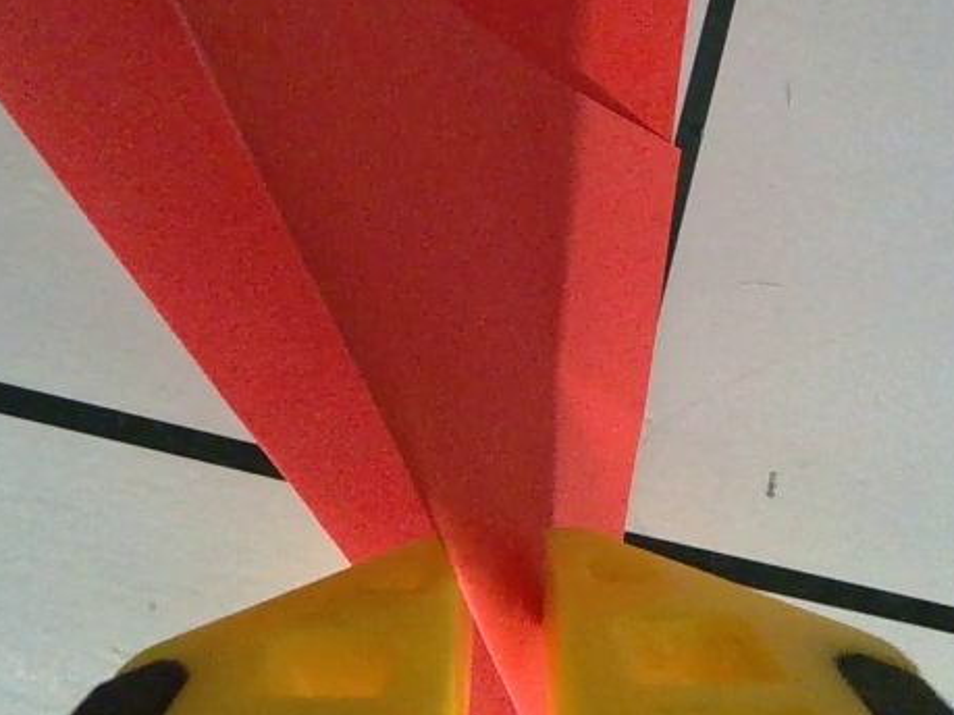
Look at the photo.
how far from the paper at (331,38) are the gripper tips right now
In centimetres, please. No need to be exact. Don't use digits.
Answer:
Seven centimetres
